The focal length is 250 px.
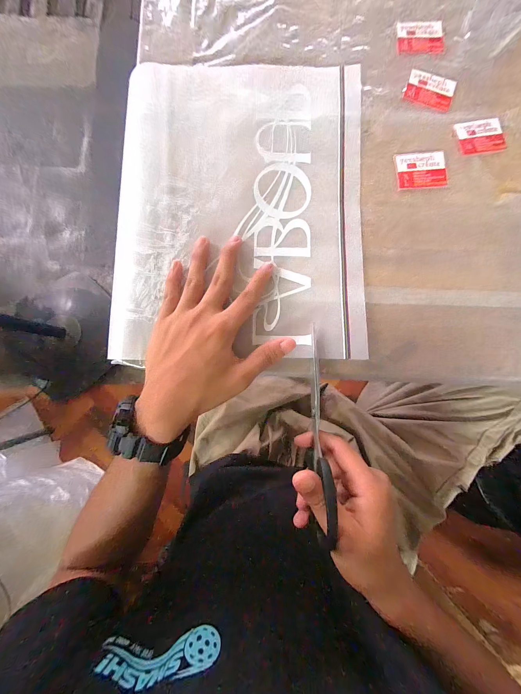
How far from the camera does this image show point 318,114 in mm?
265

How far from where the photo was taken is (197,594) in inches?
13.94

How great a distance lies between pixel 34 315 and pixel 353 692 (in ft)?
4.569

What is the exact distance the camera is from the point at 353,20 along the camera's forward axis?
0.932 ft

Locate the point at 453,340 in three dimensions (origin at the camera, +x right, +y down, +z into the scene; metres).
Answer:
(0.194, -0.006, 0.252)

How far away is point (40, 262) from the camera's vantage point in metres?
1.084

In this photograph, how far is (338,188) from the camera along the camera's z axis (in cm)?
26.4

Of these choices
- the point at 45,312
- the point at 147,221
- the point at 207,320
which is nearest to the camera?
the point at 207,320

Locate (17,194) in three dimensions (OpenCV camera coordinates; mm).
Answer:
(-1057, -662, 1088)

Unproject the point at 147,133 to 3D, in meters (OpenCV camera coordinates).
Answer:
(-0.119, -0.225, 0.264)

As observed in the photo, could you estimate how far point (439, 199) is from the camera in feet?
0.872

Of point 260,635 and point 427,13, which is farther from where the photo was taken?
point 260,635

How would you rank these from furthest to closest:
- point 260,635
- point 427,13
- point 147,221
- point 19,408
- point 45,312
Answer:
point 45,312, point 19,408, point 260,635, point 427,13, point 147,221

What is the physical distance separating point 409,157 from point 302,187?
0.120 meters

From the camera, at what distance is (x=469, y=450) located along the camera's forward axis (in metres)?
0.330

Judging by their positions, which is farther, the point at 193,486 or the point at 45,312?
the point at 45,312

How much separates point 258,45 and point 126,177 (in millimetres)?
203

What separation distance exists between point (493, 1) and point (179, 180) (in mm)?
403

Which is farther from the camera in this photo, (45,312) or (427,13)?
(45,312)

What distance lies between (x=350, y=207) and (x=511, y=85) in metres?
0.245

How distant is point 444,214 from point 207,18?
33.3cm

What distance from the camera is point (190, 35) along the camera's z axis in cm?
27.0

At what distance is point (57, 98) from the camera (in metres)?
1.142
